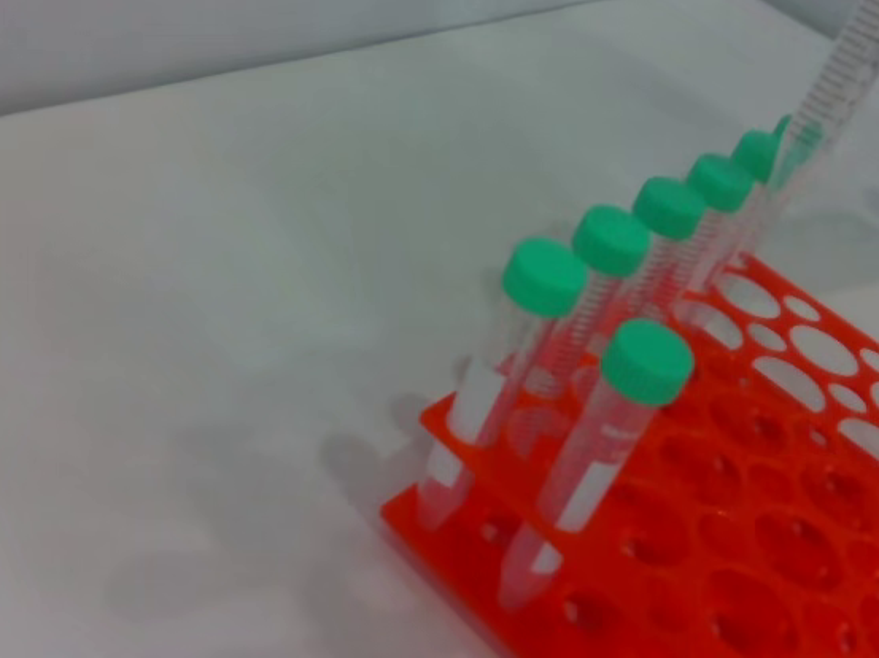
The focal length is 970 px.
Question: How much is the width of the smooth round green cap at x=542, y=277?
Answer: 19 millimetres.

